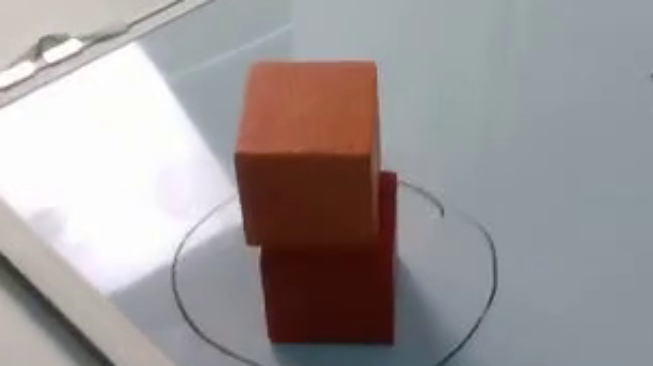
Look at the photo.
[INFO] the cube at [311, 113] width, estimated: 4.9 centimeters.
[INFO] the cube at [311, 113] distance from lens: 46.8 centimeters.
